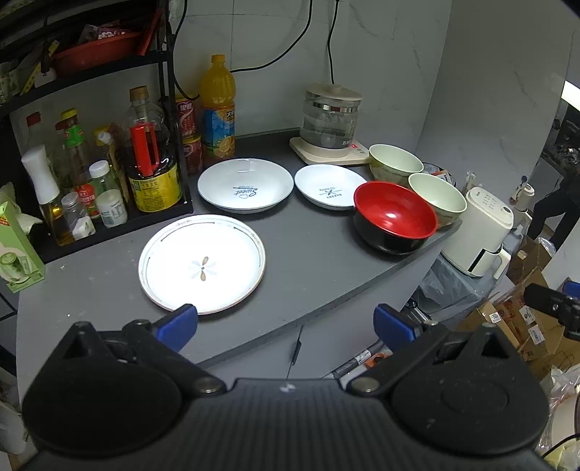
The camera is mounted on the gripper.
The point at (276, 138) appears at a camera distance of 74.5 cm.
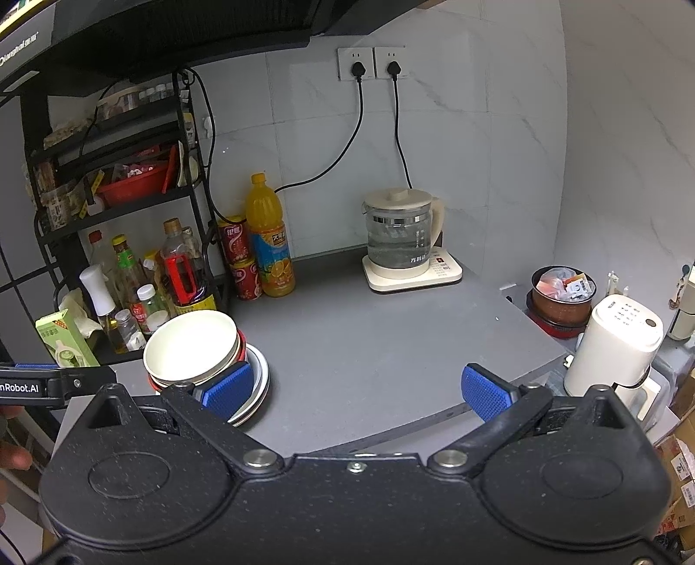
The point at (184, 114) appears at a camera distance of 47.1 cm.
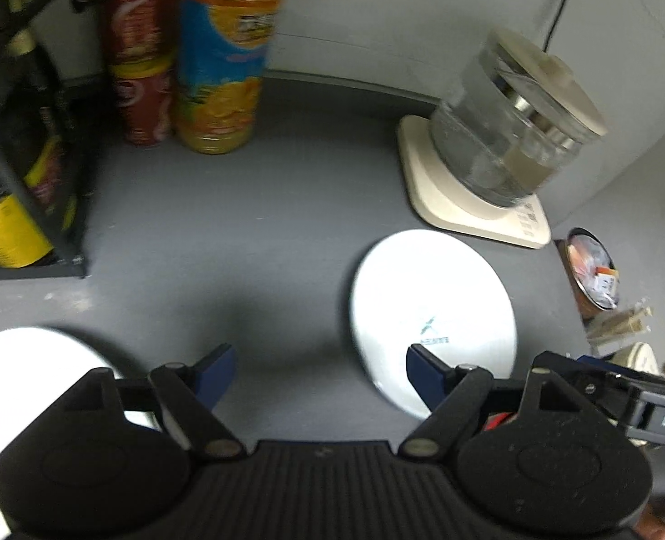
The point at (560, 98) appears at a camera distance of 20.5 cm.
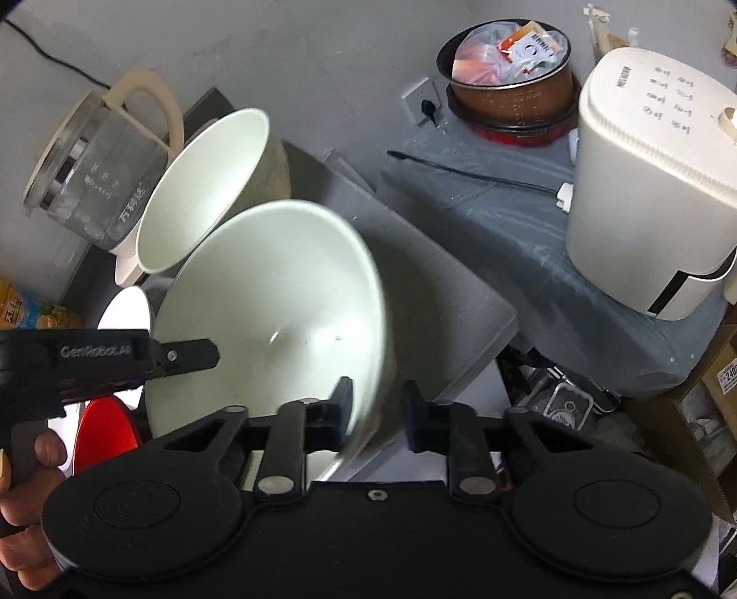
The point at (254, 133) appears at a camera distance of 23.6 cm.
